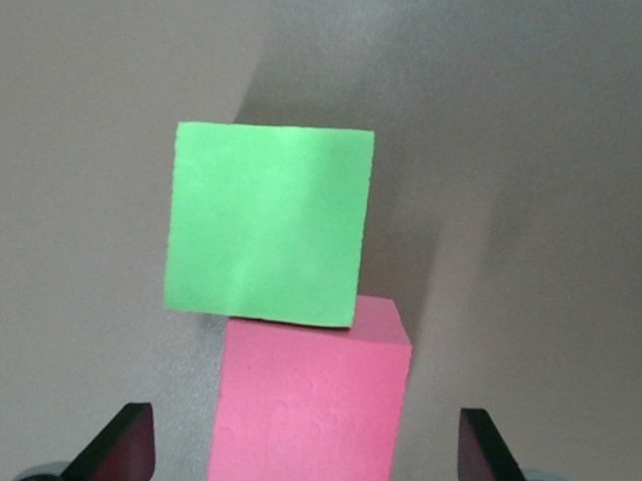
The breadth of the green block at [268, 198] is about 0.06 m.
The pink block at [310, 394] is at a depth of 0.17 m.
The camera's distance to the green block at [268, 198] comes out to 0.16 m.
